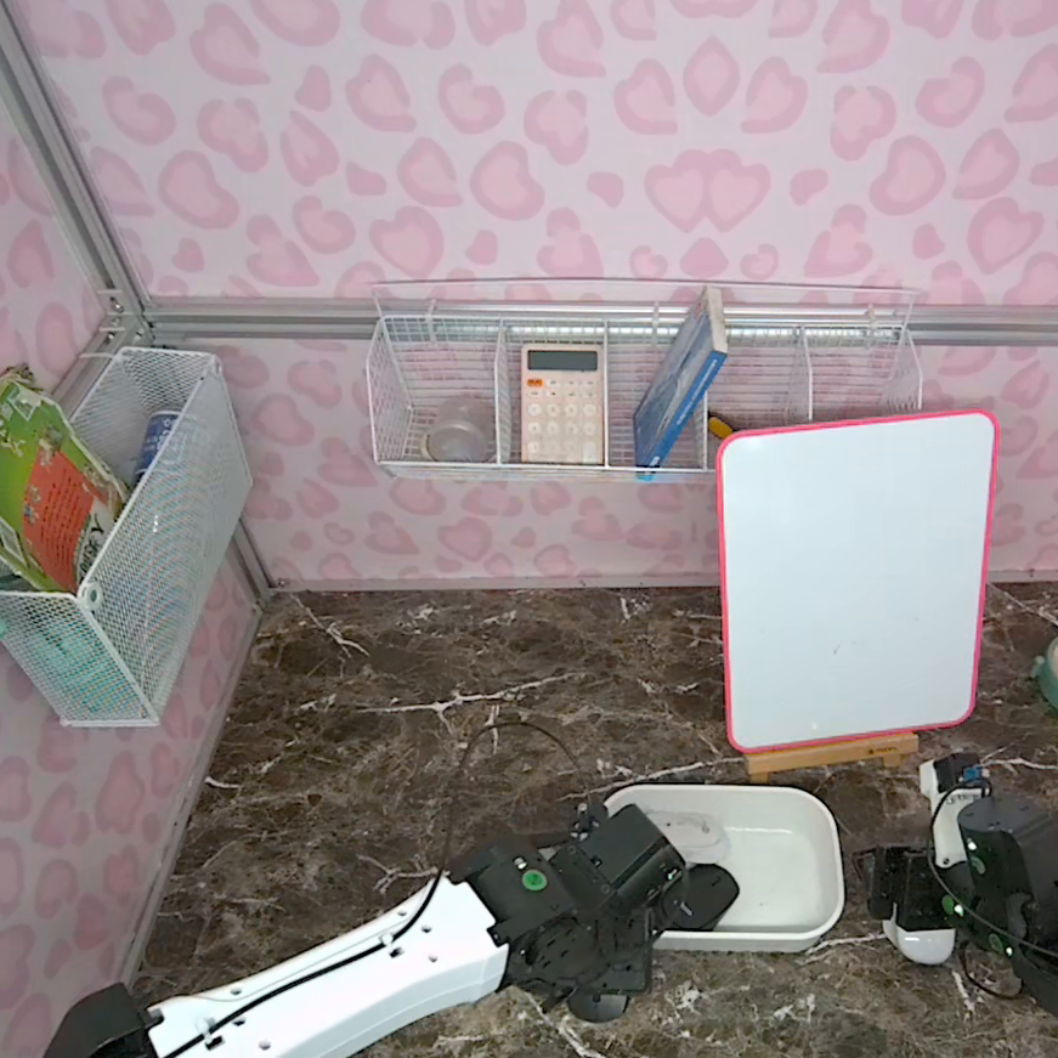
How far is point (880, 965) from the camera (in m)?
0.899
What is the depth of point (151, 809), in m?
1.023
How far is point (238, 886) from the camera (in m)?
0.959
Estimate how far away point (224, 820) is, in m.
1.009
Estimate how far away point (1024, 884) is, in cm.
62.4
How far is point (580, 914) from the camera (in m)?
0.553
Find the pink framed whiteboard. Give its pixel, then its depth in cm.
(855, 555), 90.6 cm
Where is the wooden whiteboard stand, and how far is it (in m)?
(866, 751), 0.998 m
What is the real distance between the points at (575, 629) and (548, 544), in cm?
13.0
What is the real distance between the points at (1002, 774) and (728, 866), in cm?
34.0
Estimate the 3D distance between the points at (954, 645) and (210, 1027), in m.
0.784
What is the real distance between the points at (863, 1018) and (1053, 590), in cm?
66.0
